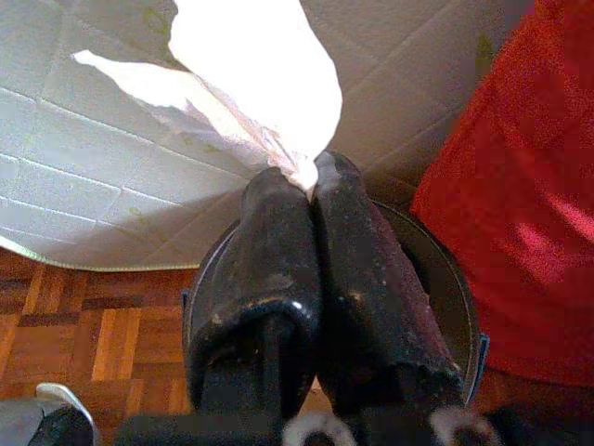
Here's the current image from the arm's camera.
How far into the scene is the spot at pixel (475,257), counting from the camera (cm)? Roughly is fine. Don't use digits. thirty-four centimetres
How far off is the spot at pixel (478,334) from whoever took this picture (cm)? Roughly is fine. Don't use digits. thirty-five centimetres
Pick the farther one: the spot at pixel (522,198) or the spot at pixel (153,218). the spot at pixel (153,218)
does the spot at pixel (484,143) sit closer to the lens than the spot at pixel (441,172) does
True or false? true
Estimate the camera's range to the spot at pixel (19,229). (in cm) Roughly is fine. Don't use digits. fifty-five centimetres
